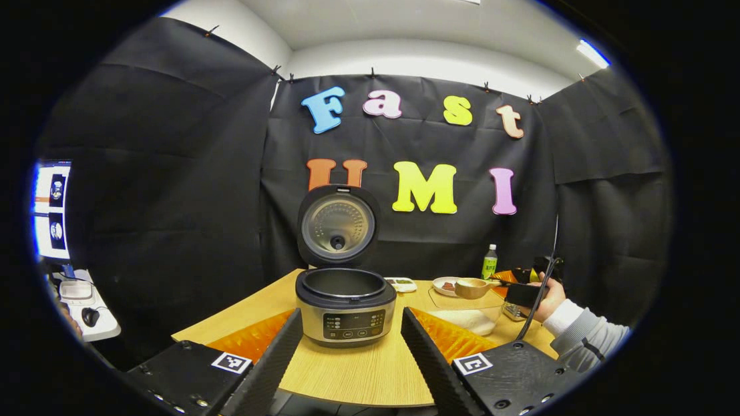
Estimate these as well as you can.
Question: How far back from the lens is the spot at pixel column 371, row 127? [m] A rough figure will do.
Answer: About 1.10 meters from the camera.

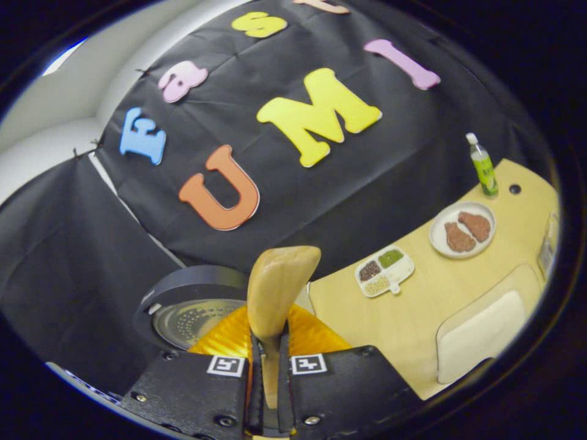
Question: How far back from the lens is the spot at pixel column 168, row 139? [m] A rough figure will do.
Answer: About 0.59 meters from the camera.

